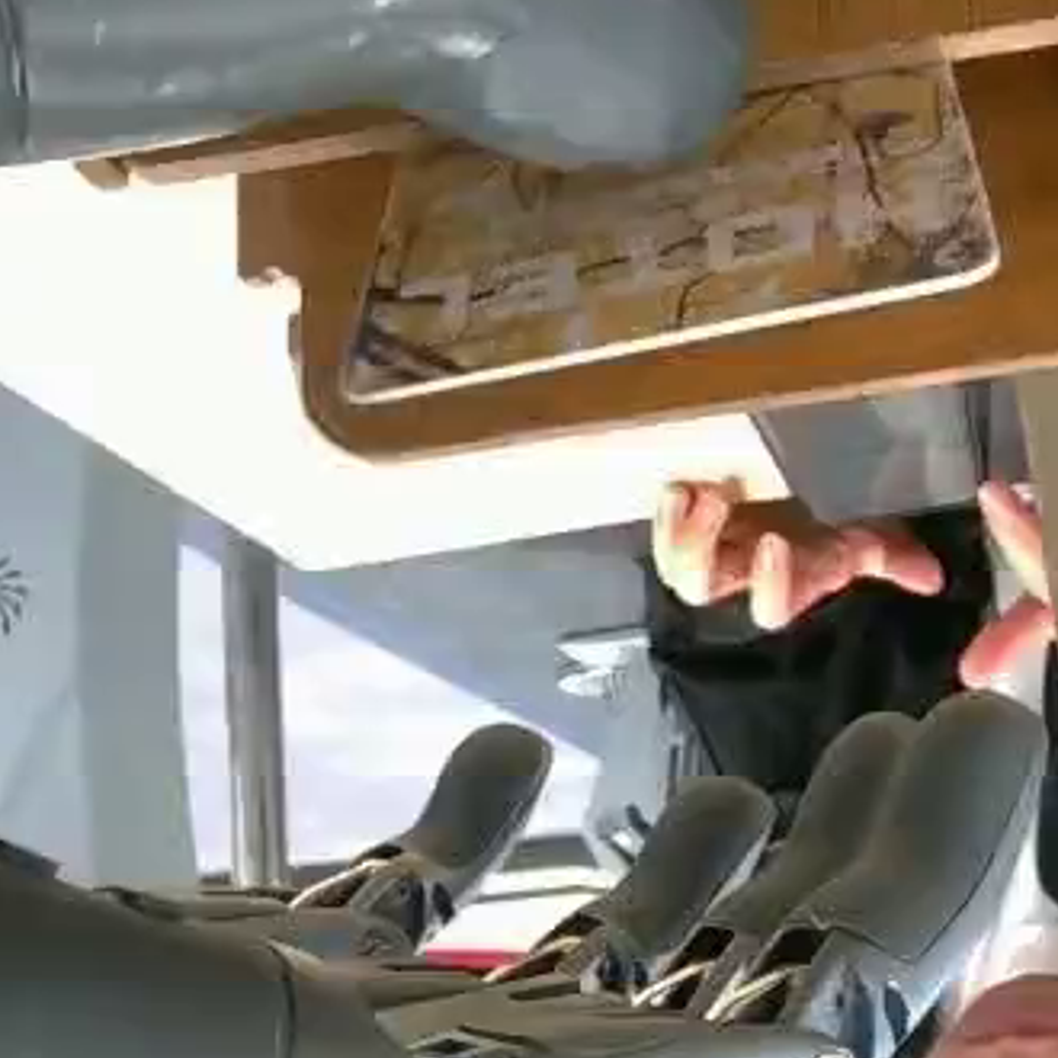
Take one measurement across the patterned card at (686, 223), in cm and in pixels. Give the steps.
True span ≈ 5.4 cm
Edges: (368, 284), (979, 168)
Apparent span = √((979 - 368)² + (284 - 168)²) = 622 px
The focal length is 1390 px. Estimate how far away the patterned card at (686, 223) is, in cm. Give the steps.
Distance = focal length × true span / apparent span = 1390 × 5.4 / 622 = 12.1 cm
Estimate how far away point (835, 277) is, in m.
0.109
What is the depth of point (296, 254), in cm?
16.4
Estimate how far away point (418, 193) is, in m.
0.132
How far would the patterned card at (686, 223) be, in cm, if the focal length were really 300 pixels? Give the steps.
Distance = focal length × true span / apparent span = 300 × 5.4 / 622 = 2.6 cm
